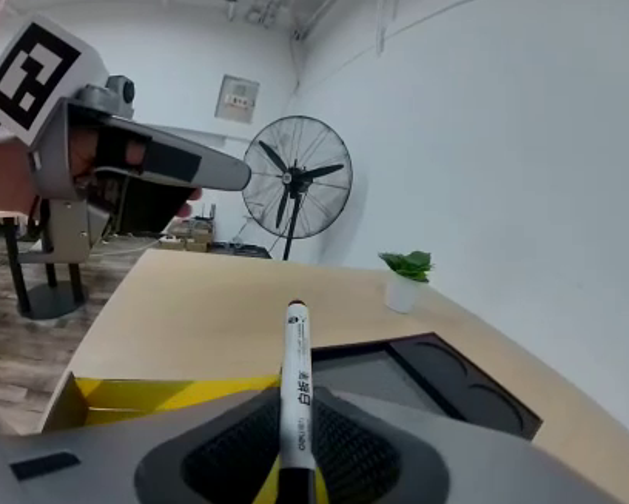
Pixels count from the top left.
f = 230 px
As for the tray at (426,376) and the box at (139,399), the farther away is the tray.
From the viewpoint of this photo, the marker at (295,362) is 11 cm away.
The estimated depth of the plant at (406,270) from the camera is 53 cm.
